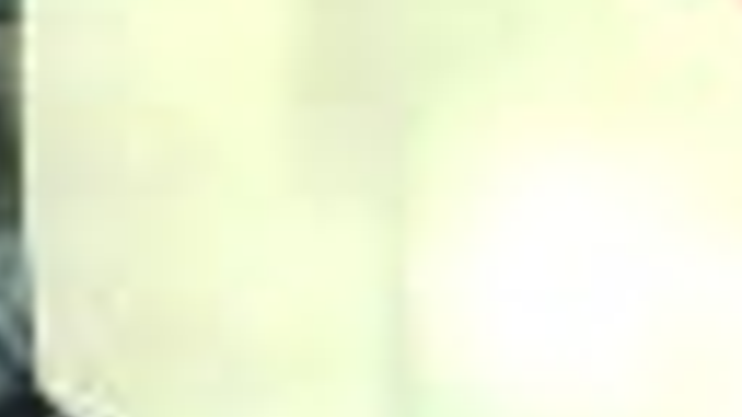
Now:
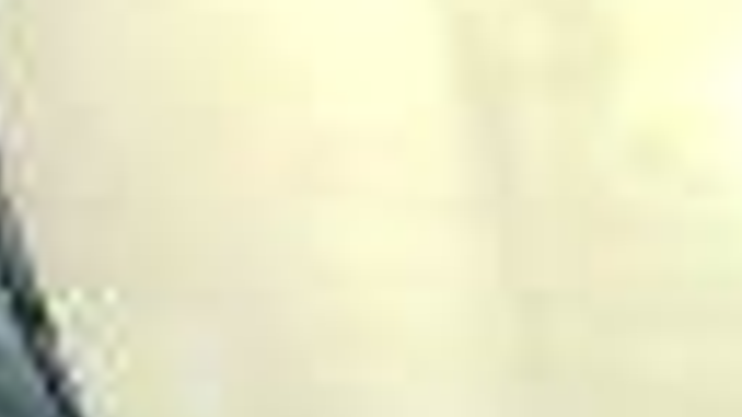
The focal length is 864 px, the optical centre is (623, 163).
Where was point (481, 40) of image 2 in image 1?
[471, 40]
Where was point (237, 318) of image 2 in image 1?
[264, 181]
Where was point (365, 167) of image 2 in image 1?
[392, 91]
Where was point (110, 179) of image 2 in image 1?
[174, 100]
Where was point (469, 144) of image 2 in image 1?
[454, 82]
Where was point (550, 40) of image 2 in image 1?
[503, 42]
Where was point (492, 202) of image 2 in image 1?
[459, 106]
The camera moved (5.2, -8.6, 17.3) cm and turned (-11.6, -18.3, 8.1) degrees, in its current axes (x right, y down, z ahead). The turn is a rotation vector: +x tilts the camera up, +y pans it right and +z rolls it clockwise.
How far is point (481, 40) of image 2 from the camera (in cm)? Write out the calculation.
In image 1: (471, 40)
Lens distortion: small
With the camera's turn undone = (471, 40) rotated by (11.6, 18.3, -8.1) degrees = (719, -141)
Shift in x = 719 − 481 = 238 px
Pixels from centre = 719 − 623 = 96 px
Depth = (focal length × move right − pixels from centre × move ahead) / shift = (864 × 5.2 − 96 × 17.3) / 238 = (4492.8 − 1660.8) / 238 = 2832 / 238 = 11.9 cm
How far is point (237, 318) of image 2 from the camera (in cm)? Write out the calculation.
In image 1: (264, 181)
Lens distortion: too large to triangulate
Depth by eye ≈ 18.5 cm
